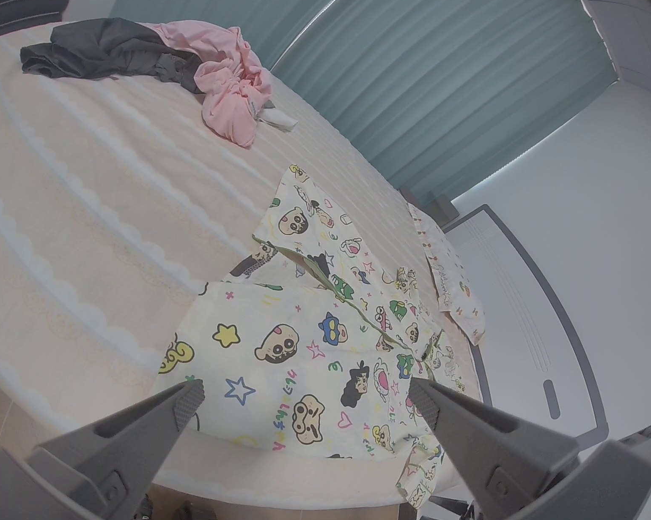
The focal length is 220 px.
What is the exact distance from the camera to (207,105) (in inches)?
12.13

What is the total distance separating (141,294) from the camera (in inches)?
5.35

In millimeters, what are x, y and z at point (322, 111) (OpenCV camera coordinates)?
(-6, -1014, 1343)

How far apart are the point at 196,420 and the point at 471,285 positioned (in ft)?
4.291

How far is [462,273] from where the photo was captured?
1032 millimetres

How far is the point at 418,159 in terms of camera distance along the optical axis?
152.2cm

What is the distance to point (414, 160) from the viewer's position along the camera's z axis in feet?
5.019

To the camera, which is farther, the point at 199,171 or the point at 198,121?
the point at 198,121

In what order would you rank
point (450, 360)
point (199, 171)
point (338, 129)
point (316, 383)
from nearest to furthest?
point (316, 383) → point (199, 171) → point (450, 360) → point (338, 129)

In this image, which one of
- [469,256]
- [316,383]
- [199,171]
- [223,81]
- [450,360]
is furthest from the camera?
[469,256]

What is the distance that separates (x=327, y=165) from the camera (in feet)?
2.087

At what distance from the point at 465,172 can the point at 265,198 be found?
181.5 cm

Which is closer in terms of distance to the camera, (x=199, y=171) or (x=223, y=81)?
(x=199, y=171)

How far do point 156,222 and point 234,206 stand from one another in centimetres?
10.7

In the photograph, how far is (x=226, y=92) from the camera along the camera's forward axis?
0.984ft

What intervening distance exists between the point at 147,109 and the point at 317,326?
1.342 ft

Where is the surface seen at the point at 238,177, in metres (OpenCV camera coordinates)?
(-0.128, -0.126, 0.303)

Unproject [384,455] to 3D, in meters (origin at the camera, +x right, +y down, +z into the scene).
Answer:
(0.082, 0.247, 0.215)

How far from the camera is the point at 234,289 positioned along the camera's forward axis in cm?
19.3

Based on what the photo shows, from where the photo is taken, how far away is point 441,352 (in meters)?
0.481

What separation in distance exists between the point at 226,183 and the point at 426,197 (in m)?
1.802

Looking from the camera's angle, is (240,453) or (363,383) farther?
(363,383)

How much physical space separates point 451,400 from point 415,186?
1867 millimetres
